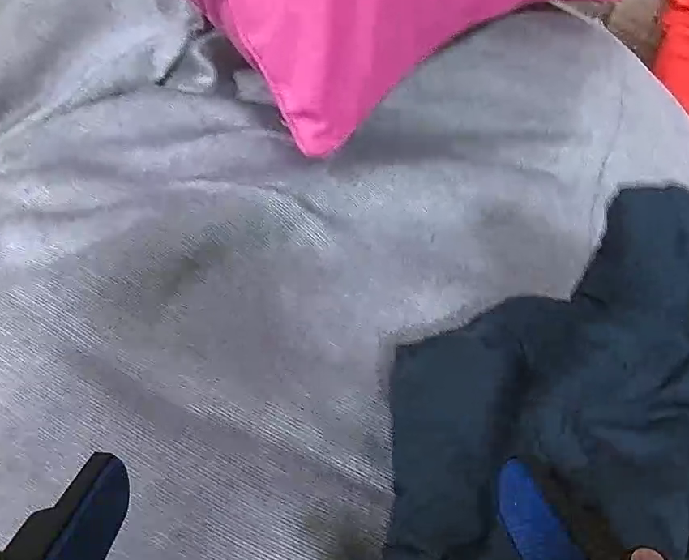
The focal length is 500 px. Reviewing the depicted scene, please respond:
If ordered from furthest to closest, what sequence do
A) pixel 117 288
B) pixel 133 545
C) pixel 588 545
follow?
pixel 117 288, pixel 133 545, pixel 588 545

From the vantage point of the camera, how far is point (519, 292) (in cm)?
24.6

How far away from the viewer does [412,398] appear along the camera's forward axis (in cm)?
17.1

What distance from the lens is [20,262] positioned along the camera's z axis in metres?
0.20

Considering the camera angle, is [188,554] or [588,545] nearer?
[588,545]

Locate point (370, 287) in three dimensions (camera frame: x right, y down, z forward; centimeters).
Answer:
(1.2, 0.3, 22.6)

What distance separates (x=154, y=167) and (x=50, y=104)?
108 mm

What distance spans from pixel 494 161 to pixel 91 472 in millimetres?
301

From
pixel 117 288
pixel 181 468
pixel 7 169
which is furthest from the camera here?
pixel 7 169

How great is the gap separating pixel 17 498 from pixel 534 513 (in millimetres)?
166

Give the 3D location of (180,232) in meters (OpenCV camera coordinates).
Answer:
(-0.074, -0.023, 0.218)

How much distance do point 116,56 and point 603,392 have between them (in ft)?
1.16

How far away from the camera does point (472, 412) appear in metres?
0.16

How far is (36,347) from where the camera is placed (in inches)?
6.84

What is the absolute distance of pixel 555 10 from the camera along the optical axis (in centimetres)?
37.5

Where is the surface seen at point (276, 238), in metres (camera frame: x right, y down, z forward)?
(-0.031, -0.019, 0.227)

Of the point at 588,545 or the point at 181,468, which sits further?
the point at 181,468

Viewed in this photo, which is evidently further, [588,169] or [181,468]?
[588,169]

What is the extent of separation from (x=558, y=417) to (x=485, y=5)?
25.3 centimetres

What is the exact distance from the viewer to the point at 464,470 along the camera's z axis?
0.481 ft

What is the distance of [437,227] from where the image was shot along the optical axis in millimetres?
259

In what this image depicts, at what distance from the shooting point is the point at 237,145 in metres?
0.28

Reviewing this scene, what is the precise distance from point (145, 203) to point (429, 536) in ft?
0.63
